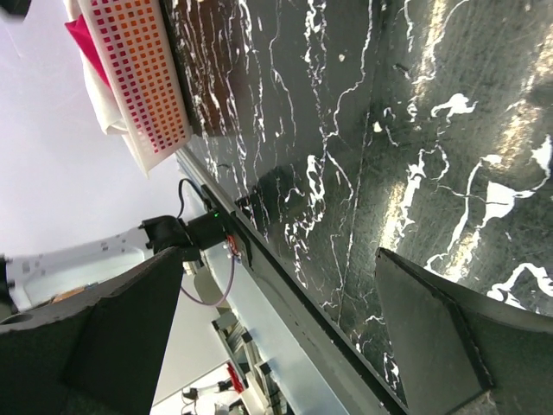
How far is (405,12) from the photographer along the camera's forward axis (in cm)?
16.0

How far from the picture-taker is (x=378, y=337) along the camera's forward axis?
1.023ft

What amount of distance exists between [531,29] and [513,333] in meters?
0.116

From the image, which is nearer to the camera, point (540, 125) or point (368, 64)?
point (540, 125)

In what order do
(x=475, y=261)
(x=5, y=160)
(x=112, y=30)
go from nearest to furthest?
(x=475, y=261) < (x=112, y=30) < (x=5, y=160)

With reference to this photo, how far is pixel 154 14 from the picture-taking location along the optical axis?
0.465 m

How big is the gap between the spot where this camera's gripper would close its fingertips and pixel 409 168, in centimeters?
10.1

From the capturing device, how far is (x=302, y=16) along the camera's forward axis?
225 mm

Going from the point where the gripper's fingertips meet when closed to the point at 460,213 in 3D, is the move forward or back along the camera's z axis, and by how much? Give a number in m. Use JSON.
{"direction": "forward", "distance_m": 0.029}

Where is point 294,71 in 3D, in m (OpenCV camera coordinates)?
(0.011, -0.107, 0.259)

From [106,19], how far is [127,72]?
67 mm

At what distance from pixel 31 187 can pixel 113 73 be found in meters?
0.432

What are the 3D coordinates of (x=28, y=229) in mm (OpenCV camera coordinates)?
(-576, 42, 768)

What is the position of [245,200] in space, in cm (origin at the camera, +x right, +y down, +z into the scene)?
(-5.0, -1.6, 49.9)

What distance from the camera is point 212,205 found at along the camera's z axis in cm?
66.8

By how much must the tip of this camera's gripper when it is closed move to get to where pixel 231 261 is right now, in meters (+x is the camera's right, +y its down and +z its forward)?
(-0.110, 0.096, 0.626)

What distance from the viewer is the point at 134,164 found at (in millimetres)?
824

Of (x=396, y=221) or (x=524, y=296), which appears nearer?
(x=524, y=296)

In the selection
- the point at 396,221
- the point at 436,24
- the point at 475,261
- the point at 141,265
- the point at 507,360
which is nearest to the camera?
the point at 507,360

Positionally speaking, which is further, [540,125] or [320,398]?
[320,398]

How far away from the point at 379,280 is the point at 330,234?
0.174 meters

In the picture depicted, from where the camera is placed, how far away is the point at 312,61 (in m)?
0.235

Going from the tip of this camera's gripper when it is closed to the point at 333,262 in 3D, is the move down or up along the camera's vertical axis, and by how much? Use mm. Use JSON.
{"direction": "down", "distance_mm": 31}

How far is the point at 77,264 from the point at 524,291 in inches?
21.49

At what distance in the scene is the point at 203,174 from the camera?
0.678m

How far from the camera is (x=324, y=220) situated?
0.314m
